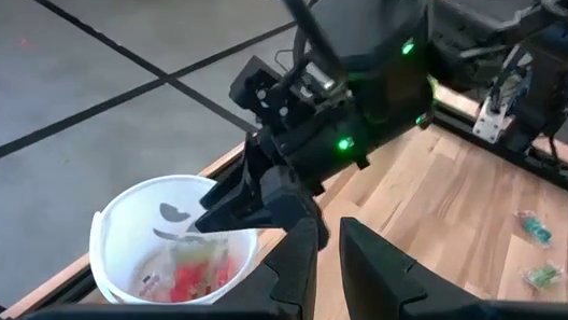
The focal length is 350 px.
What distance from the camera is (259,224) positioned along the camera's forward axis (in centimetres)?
27.4

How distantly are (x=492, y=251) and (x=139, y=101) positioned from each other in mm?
1967

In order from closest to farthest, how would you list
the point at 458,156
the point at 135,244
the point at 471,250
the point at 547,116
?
the point at 135,244 < the point at 471,250 < the point at 547,116 < the point at 458,156

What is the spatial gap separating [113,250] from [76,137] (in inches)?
65.17

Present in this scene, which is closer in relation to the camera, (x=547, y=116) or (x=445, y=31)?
(x=445, y=31)

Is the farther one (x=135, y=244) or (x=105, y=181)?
(x=105, y=181)

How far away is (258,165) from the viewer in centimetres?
27.8

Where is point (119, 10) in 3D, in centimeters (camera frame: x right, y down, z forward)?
(-130.3, -118.8, 286.2)

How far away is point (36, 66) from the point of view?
2139 mm

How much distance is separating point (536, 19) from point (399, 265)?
12.06 inches

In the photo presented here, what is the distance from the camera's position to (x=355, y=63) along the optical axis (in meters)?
0.19

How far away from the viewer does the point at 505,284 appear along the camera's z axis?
475 millimetres

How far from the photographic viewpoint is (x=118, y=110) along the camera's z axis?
195.8 cm

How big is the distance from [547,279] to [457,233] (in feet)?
0.46

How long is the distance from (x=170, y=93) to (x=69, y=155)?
2.270 ft

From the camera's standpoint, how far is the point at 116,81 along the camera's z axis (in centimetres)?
215.1

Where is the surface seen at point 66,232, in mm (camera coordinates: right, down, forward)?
(-845, 281, 1370)

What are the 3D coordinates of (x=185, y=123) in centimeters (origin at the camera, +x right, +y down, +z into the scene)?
(-54.2, -20.0, 196.0)

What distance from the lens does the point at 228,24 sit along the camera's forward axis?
3009mm

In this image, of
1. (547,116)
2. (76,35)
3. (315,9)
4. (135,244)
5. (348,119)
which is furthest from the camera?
(76,35)

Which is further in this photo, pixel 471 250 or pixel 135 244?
pixel 471 250

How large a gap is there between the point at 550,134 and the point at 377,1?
2.033ft

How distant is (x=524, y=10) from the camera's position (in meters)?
0.28
